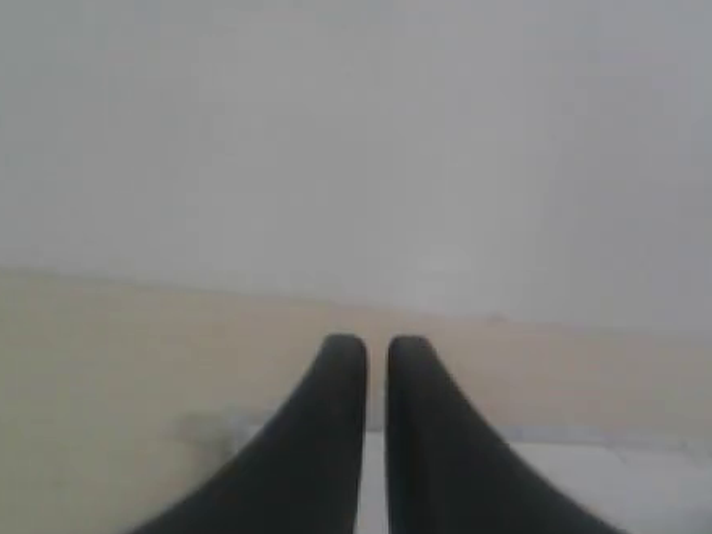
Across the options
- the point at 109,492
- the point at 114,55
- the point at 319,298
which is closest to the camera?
the point at 109,492

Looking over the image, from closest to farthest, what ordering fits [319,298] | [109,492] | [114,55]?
[109,492] < [114,55] < [319,298]

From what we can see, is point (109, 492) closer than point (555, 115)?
Yes

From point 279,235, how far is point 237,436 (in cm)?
18.0

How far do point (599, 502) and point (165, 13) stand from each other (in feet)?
1.515

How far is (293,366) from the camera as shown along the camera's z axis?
0.635 m

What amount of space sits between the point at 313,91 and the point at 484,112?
0.142m

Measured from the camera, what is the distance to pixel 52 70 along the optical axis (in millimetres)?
576

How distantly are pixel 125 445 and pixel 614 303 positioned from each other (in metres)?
0.461

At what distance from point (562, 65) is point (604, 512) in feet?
1.114

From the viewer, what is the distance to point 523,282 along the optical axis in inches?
28.58

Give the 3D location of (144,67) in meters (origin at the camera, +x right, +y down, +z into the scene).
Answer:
(-0.154, -0.147, 0.583)

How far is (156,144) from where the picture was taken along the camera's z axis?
2.008 ft

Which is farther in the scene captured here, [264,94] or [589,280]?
[589,280]

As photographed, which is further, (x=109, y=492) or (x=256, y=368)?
(x=256, y=368)

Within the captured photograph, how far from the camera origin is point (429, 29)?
23.65 inches

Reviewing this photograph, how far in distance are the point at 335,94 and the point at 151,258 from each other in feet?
0.657

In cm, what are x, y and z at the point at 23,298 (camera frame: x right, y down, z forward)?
(-25.9, 2.4, 64.3)

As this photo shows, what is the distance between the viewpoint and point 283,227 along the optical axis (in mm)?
661

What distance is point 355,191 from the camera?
0.655 metres

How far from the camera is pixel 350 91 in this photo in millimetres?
615

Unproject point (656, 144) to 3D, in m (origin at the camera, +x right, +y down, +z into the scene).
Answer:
(0.262, -0.107, 0.682)

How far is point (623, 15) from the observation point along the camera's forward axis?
0.621 meters
